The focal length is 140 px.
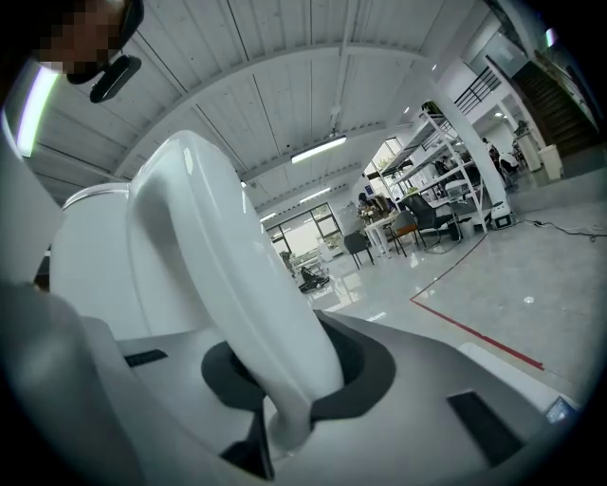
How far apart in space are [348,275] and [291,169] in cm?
295.2

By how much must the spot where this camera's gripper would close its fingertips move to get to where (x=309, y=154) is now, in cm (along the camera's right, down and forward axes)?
(14.6, -180.6, 250.0)

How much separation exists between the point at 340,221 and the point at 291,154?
2.668 m

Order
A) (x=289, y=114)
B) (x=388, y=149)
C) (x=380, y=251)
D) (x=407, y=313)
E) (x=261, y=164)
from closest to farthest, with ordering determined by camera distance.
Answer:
(x=407, y=313)
(x=289, y=114)
(x=261, y=164)
(x=380, y=251)
(x=388, y=149)

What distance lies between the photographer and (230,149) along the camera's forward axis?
2.060m

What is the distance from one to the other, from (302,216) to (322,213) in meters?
0.713

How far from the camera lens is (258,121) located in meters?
1.792

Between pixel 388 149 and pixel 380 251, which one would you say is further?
pixel 388 149

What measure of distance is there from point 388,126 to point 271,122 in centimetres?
288.6

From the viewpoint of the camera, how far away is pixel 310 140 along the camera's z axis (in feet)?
8.897

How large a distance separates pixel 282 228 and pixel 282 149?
102.90 inches

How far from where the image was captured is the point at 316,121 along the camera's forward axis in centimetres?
223.0

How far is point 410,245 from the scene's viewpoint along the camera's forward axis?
2798mm

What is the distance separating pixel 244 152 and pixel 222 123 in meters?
0.745

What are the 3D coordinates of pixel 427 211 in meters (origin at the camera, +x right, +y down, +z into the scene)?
(1.887, -0.468, 1.753)

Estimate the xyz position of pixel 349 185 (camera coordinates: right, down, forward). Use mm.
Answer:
(1676, -2024, 4819)

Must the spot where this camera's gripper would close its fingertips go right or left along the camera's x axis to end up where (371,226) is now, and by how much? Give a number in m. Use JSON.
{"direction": "right", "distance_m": 1.518}

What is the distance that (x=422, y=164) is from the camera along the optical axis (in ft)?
7.161

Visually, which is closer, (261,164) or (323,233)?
(261,164)

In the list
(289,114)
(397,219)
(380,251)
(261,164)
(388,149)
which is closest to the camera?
(289,114)

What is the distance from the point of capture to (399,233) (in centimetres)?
237.8

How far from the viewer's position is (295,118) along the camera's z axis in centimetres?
199.1

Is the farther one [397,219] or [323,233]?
[323,233]

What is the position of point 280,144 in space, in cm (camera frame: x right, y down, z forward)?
(-43.9, -190.8, 248.8)

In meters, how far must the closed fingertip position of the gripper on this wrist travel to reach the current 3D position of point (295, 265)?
3.998

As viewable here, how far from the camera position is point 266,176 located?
3277 millimetres

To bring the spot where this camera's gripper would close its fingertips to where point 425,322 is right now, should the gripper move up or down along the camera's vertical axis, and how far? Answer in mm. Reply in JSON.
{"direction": "down", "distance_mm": 591}
